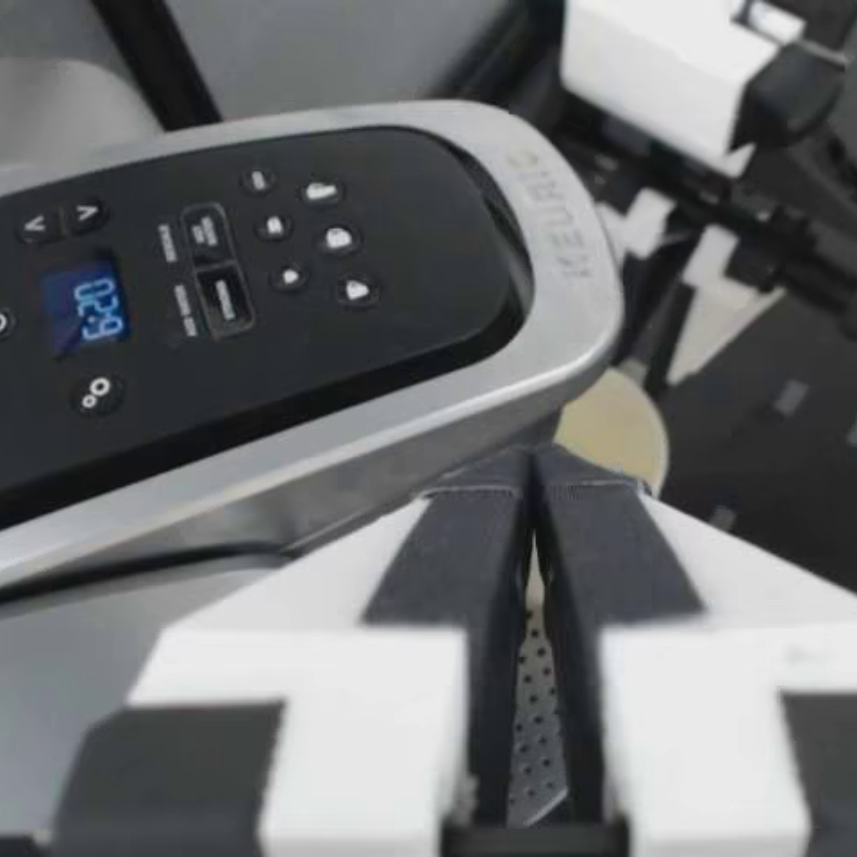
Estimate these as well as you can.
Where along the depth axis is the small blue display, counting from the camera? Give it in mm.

259 mm

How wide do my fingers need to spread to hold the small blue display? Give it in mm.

17 mm

